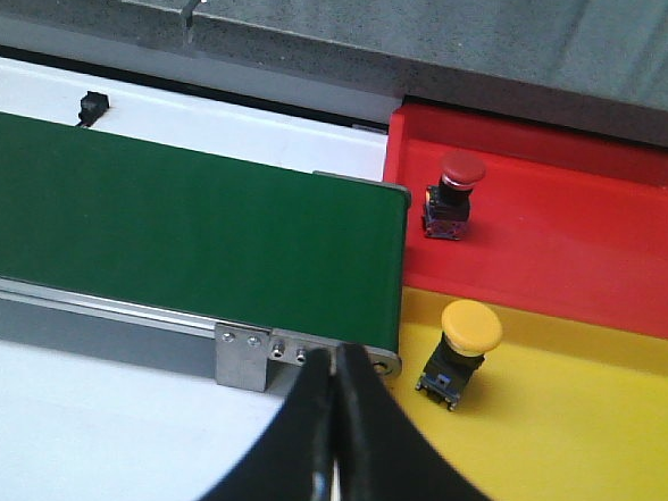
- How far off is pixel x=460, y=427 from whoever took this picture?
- About 381 mm from the camera.
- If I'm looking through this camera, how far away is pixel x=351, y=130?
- Estimated at 609 mm.
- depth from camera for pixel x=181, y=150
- Approximately 431 mm.
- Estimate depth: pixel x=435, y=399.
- Roughly 386 mm from the viewpoint.
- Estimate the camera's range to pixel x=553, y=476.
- Estimated at 365 mm.
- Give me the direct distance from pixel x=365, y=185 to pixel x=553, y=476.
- 237 mm
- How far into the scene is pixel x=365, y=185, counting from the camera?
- Depth: 432 mm.
